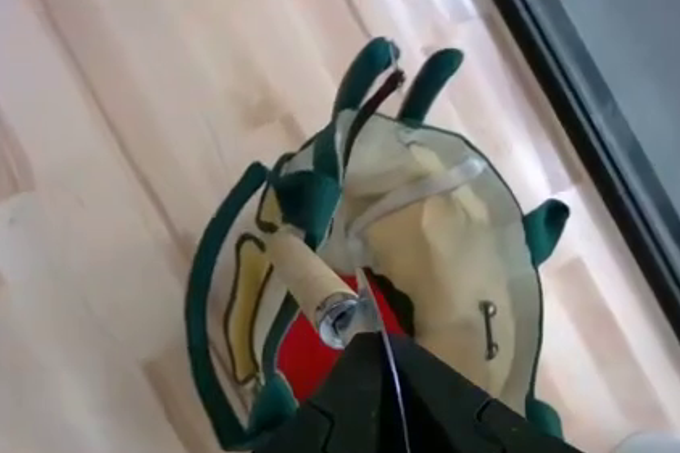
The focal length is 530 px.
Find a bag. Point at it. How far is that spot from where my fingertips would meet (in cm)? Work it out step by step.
Where the fingertips would meet: at (393, 363), depth ≈ 10.9 cm
Bag: at (389, 194), depth ≈ 32.4 cm
Ahead = object depth - fingertip depth = 32.4 - 10.9 = 21.5 cm
Right of the fingertips ≈ 1.8 cm
Down from the fingertips ≈ -6.7 cm
Distance = sqrt(ahead^2 + right^2 + down^2) = sqrt(21.5^2 + 1.8^2 + (-6.7)^2) = 22.6 cm
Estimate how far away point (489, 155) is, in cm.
43.9
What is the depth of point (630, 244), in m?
0.467
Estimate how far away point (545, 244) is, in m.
0.267
